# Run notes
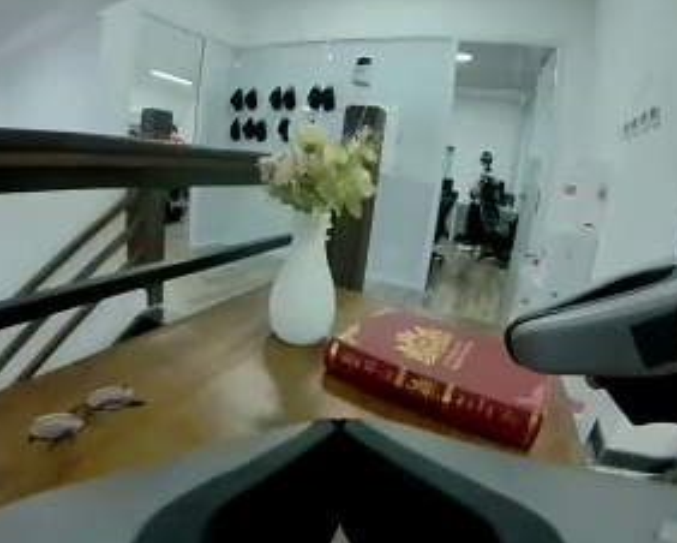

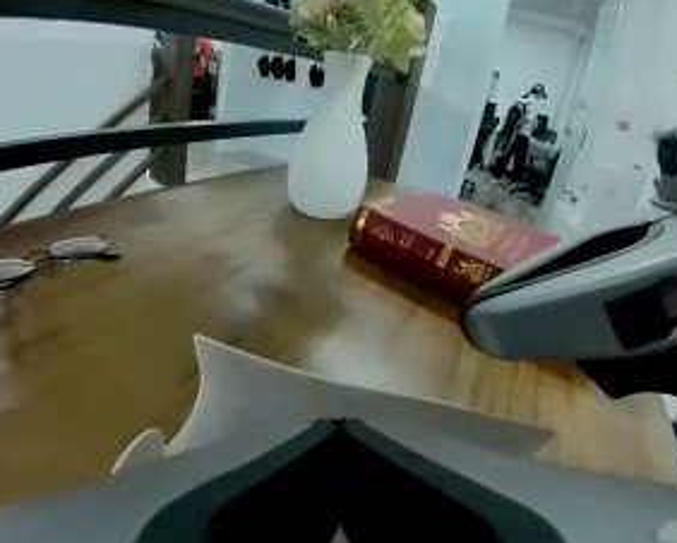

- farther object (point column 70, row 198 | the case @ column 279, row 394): Point column 70, row 198.
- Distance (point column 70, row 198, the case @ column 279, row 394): 2.0 m.
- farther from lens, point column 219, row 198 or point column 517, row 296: Point column 219, row 198.
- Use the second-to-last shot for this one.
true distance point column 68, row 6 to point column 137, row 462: 3.4 m.
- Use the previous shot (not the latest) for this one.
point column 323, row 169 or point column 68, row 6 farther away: Point column 68, row 6.
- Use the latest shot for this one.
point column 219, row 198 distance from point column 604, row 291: 0.4 m.
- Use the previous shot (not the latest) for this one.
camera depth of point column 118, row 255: 2.0 m.
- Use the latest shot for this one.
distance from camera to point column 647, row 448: 0.2 m.
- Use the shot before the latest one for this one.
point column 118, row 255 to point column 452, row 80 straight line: 3.0 m.
